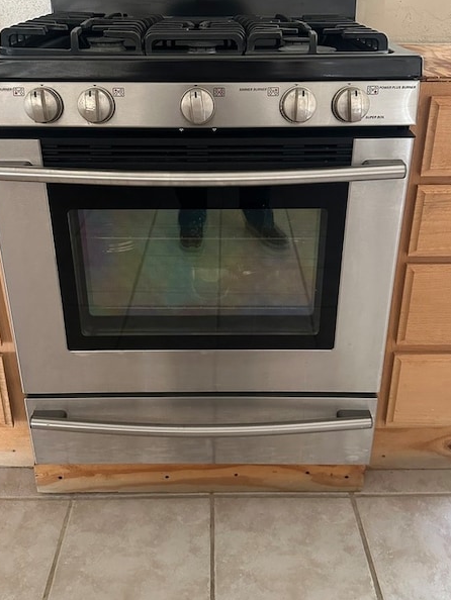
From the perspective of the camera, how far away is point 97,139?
102cm

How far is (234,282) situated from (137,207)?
0.25 m

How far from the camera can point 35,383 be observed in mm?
1277

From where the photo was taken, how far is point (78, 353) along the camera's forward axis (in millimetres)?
1236

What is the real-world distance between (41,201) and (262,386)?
583mm

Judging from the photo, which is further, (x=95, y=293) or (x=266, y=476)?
(x=266, y=476)

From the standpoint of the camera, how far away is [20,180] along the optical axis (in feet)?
3.42

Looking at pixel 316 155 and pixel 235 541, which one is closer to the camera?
pixel 316 155

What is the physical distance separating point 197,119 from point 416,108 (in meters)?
0.38

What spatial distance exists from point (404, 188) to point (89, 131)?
1.89 ft

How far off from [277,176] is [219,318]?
13.1 inches

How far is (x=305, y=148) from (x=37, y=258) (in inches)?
21.2

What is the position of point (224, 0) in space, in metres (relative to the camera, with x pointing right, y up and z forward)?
(0.00, 0.73, 1.42)

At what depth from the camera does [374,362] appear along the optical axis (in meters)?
1.27

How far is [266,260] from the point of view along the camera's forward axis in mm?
1171

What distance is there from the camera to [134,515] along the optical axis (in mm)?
1390

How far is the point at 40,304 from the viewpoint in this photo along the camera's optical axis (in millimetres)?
1182

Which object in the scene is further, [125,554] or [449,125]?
[125,554]

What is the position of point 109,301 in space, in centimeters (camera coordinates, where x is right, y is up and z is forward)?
(-23, 0, 121)

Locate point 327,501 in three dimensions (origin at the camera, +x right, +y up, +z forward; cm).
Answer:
(23, -46, 143)

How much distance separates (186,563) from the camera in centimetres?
128
